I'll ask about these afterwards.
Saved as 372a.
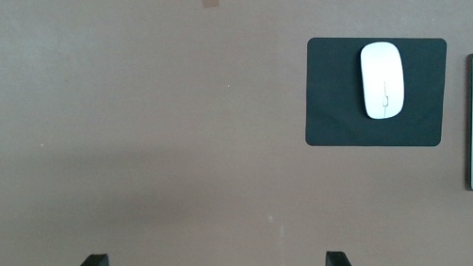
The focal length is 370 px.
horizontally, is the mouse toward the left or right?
Right

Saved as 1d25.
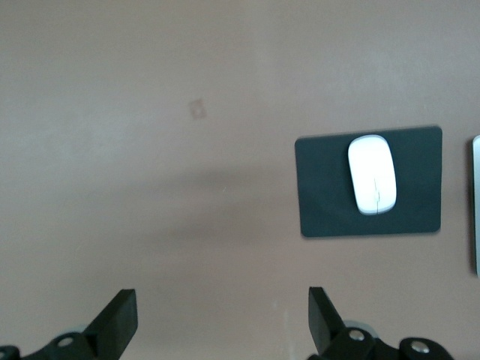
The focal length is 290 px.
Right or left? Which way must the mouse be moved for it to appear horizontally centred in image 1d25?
Left

